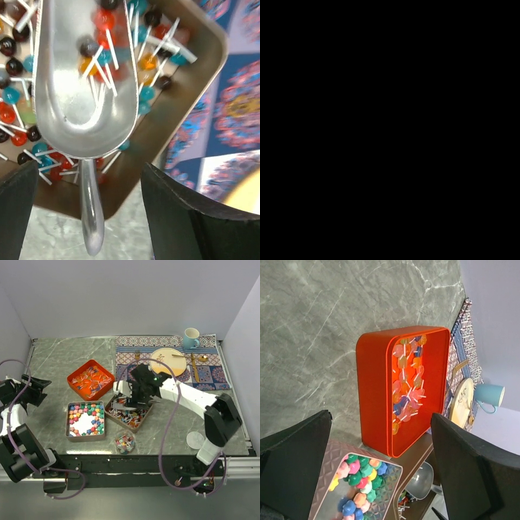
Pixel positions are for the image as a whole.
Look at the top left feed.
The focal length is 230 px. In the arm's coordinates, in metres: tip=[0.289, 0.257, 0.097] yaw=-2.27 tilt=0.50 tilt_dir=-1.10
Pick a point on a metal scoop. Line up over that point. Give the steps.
Metal scoop: pixel (80, 86)
Where the gripper would land: (77, 132)
Error right in the picture ≈ 0.005 m
Error up in the picture ≈ 0.037 m
Picture right, in the arm's axes = (cos(yaw), sin(yaw)) = (cos(-2.27), sin(-2.27)) = (-0.644, -0.765)
Picture up, in the arm's axes = (-sin(yaw), cos(yaw)) = (0.765, -0.644)
Move = error right × picture right + error up × picture up = 0.005 × (-0.644, -0.765) + 0.037 × (0.765, -0.644) = (0.025, -0.028) m
Goal = tip + move = (0.289, 0.257) + (0.025, -0.028) = (0.314, 0.229) m
Length of the move = √(0.025² + (-0.028)²) = 0.038 m
Lined up to begin with (within 0.02 m)? 0.038 ≥ 0.02, so no
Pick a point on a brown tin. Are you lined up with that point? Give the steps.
Brown tin: pixel (192, 86)
Where the gripper would land: (77, 132)
Error right in the picture ≈ 0.091 m
Error up in the picture ≈ 0.040 m
Picture right, in the arm's axes = (cos(yaw), sin(yaw)) = (cos(-2.27), sin(-2.27)) = (-0.644, -0.765)
Picture up, in the arm's axes = (-sin(yaw), cos(yaw)) = (0.765, -0.644)
Move = error right × picture right + error up × picture up = 0.091 × (-0.644, -0.765) + 0.040 × (0.765, -0.644) = (-0.028, -0.095) m
Goal = tip + move = (0.289, 0.257) + (-0.028, -0.095) = (0.261, 0.162) m
Length of the move = √((-0.028)² + (-0.095)²) = 0.099 m
Lined up (within 0.02 m)? 0.099 ≥ 0.02, so no
